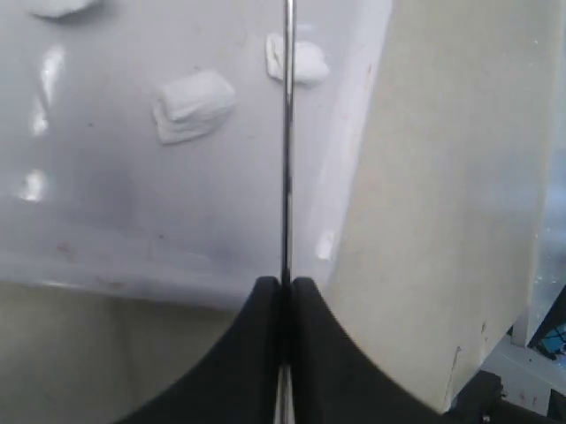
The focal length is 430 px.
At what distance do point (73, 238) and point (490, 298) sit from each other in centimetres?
54.7

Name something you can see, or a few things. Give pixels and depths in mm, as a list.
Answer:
- skewer [287, 132]: 200 mm
- tray [133, 203]: 141 mm

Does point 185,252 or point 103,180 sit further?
point 185,252

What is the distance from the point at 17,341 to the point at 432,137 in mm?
307

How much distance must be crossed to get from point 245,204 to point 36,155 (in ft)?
0.270

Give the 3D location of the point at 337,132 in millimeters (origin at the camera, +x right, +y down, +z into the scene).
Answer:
(30, -32, 231)

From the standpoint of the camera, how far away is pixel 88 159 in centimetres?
12.9

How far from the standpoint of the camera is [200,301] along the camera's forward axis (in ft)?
0.548

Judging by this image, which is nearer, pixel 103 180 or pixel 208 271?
pixel 103 180

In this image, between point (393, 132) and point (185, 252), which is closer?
point (185, 252)

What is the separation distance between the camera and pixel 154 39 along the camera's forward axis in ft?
0.470

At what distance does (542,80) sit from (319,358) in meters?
0.743

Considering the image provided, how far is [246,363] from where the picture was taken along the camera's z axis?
7.5cm

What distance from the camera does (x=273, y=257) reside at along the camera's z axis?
198 mm

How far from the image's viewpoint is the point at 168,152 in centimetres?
15.0

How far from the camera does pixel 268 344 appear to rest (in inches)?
3.25

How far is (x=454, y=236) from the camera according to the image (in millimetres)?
409

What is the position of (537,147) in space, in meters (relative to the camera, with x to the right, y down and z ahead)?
(0.403, -0.071, 0.693)
